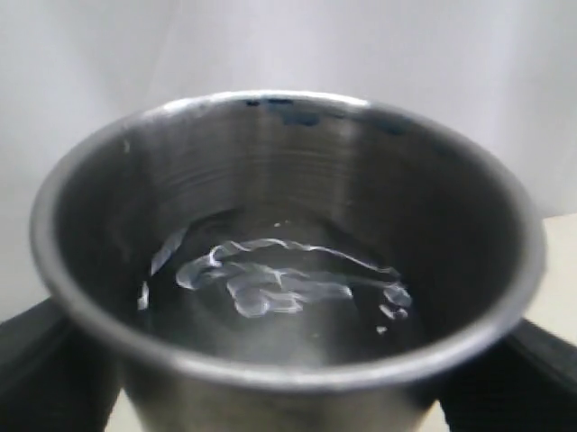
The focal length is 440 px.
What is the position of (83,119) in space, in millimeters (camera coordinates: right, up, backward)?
(-100, 38, -220)

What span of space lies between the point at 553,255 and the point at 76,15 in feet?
1.150

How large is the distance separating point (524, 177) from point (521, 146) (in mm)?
33

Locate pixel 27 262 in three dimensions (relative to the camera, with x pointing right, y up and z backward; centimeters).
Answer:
(-14.9, -3.8, -25.7)

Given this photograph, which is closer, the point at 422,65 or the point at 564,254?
the point at 422,65

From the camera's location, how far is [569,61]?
302 millimetres

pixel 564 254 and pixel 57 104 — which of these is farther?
pixel 564 254

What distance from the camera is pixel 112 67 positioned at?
8.33 inches

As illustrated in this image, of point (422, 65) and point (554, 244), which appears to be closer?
point (422, 65)

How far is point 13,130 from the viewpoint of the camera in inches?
8.39

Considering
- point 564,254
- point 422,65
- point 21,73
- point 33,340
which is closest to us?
point 33,340

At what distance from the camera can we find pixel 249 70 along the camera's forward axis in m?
0.234

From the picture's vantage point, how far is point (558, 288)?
31.2cm

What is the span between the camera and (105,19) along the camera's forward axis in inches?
7.87

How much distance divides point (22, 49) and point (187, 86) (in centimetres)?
7.2

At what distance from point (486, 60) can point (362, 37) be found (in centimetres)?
9.1

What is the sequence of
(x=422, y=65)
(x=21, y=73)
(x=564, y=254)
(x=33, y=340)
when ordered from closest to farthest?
(x=33, y=340) → (x=21, y=73) → (x=422, y=65) → (x=564, y=254)

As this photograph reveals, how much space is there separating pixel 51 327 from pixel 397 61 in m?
0.235

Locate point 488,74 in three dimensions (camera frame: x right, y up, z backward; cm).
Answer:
(12.9, 7.8, -28.6)

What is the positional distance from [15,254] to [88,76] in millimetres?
114

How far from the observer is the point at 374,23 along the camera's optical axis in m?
0.243

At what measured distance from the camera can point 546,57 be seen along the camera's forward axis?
0.294 meters

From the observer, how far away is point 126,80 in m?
0.217
